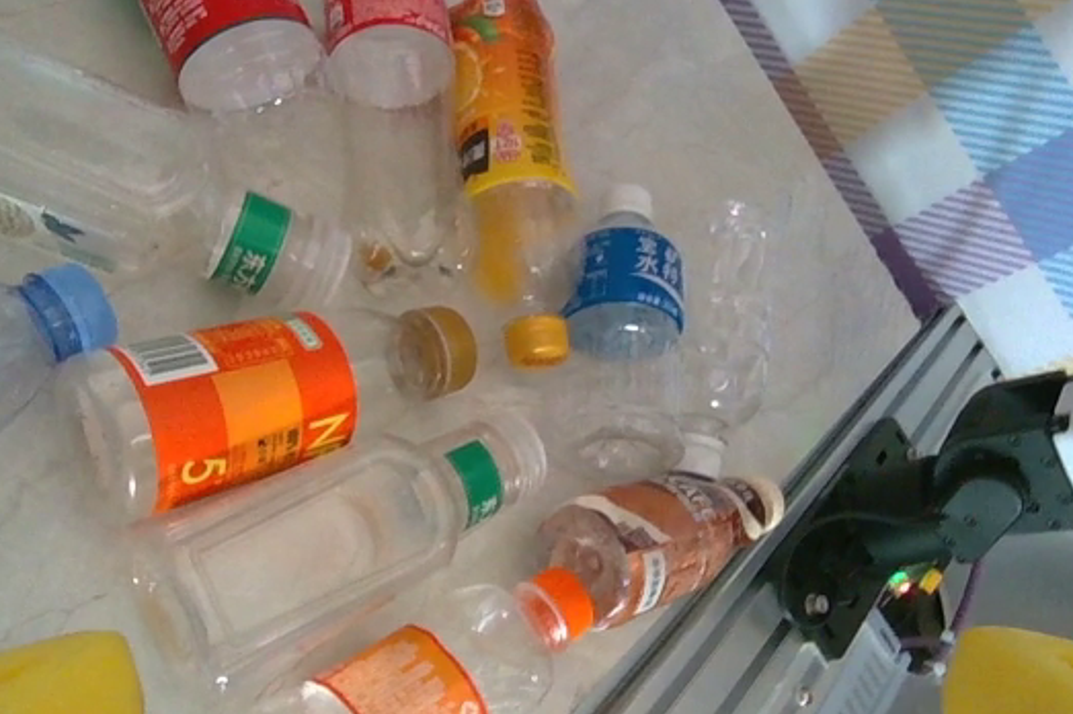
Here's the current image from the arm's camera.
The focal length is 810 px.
Q: Not the length, the width: how wide is the blue bottle at (624, 308)?
A: About 5.3 cm
Q: depth of the blue bottle at (624, 308)
A: About 40.0 cm
